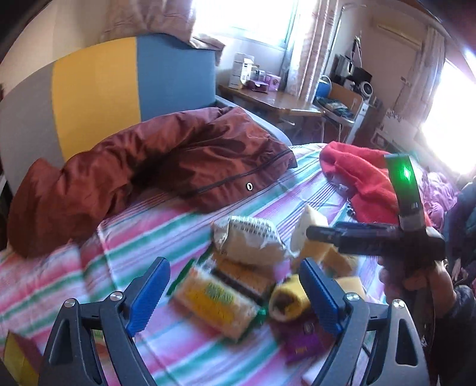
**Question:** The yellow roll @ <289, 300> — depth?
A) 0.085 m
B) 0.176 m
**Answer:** B

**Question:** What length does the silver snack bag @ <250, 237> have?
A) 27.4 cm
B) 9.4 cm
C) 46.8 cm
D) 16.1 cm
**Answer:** B

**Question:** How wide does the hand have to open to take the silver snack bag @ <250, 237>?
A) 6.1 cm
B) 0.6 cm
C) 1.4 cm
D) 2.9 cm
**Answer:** A

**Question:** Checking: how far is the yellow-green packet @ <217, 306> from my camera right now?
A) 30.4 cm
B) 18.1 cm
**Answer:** B

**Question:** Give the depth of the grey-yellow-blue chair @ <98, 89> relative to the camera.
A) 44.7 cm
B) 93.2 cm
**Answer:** A

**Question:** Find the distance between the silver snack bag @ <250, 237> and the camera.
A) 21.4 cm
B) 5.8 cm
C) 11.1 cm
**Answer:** A

